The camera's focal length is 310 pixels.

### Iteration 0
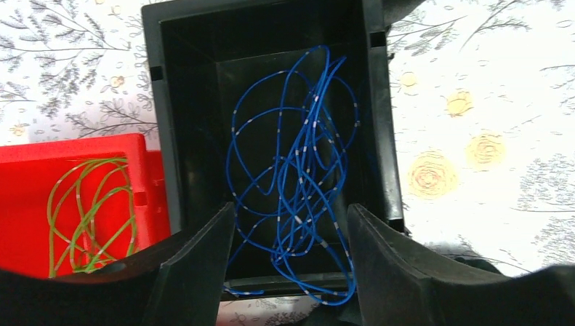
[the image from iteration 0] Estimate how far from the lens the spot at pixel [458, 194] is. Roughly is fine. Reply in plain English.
Maybe 218 millimetres.

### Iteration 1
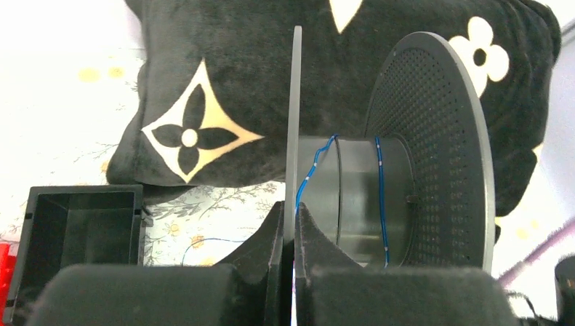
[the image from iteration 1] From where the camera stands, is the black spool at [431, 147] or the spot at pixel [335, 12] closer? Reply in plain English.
Going with the black spool at [431, 147].
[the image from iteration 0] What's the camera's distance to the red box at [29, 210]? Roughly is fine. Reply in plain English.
The depth is 210 millimetres.
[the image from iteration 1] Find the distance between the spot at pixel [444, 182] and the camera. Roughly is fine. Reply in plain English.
124 millimetres.
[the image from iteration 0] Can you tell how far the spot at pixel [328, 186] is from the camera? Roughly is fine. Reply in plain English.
About 228 millimetres.
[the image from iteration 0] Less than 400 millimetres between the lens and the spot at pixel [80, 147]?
yep
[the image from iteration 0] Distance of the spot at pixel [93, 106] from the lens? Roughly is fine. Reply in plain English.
About 253 millimetres.
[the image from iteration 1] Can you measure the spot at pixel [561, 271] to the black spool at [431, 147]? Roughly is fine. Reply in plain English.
About 209 millimetres.
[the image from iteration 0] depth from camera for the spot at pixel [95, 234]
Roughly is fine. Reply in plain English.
253 millimetres, roughly.
